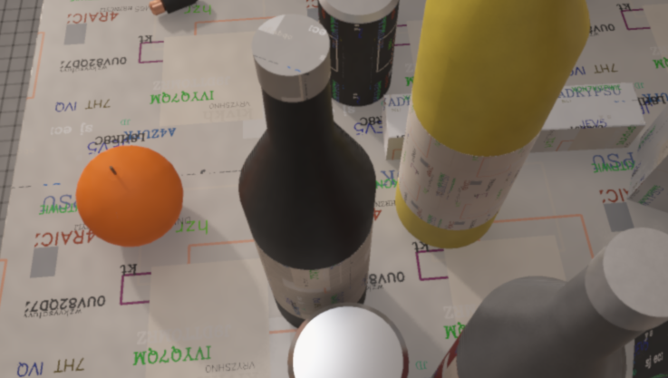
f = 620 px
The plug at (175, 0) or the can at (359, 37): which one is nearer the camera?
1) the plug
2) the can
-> 2) the can
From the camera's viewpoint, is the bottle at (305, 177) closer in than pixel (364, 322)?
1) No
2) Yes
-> 2) Yes
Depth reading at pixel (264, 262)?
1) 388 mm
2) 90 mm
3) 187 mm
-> 1) 388 mm
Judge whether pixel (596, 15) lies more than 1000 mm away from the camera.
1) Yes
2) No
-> 2) No
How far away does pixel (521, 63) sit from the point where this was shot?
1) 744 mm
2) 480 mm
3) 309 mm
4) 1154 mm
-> 3) 309 mm
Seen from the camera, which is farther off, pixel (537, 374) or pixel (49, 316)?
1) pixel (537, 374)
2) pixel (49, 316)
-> 2) pixel (49, 316)
